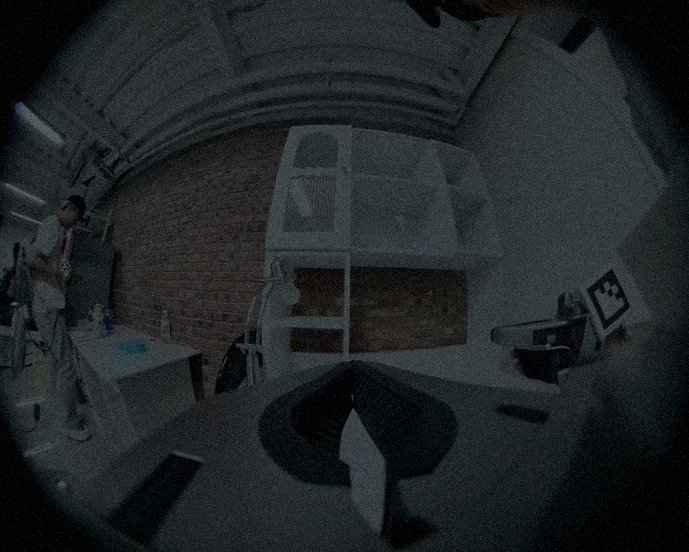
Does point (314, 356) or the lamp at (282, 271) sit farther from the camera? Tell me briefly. Point (314, 356) is farther.
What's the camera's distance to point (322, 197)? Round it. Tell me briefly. Roughly 56 centimeters.
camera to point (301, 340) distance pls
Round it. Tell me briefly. 78 centimeters, roughly.
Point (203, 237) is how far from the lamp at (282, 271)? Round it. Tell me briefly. Roughly 93 centimeters in a straight line.
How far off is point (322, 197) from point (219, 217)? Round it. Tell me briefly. It comes to 78 centimeters.
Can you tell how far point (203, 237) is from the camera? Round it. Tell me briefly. Somewhere near 83 centimeters.
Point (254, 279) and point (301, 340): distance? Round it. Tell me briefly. It's about 41 centimeters.
